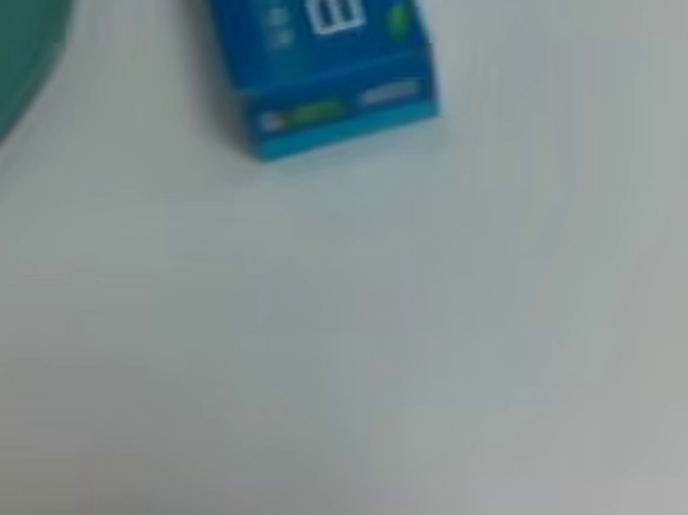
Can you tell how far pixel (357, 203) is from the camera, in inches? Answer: 13.7
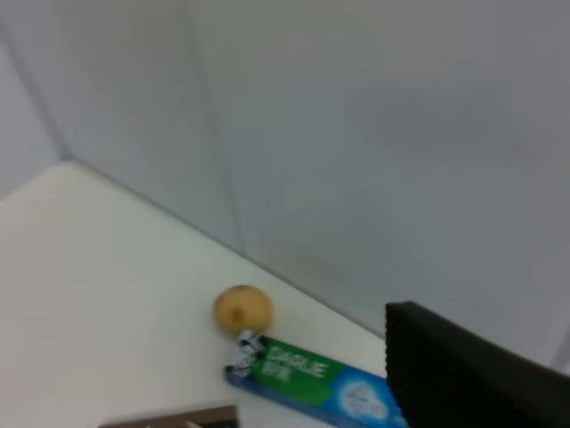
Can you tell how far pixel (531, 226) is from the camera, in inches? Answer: 14.2
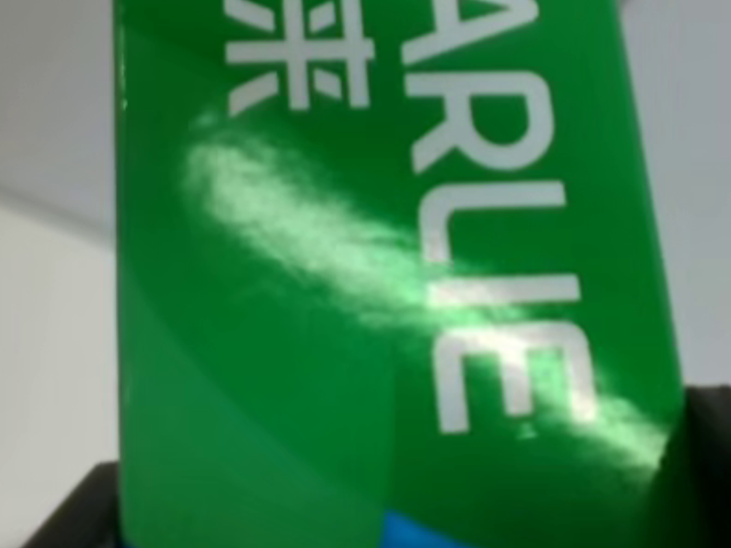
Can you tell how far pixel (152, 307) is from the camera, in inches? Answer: 3.9
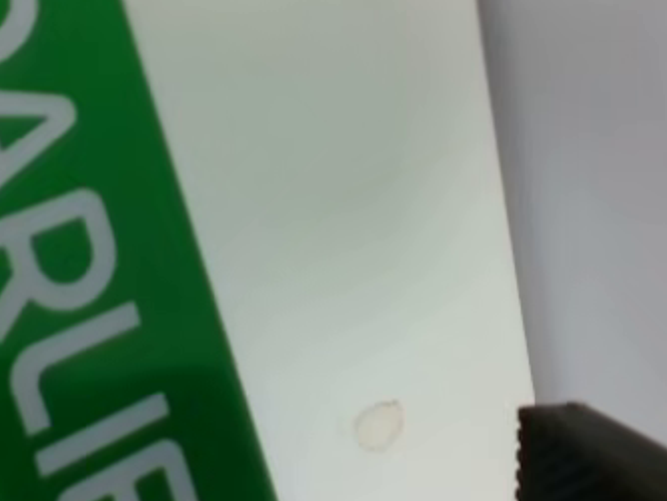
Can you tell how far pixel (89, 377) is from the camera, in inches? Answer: 4.6
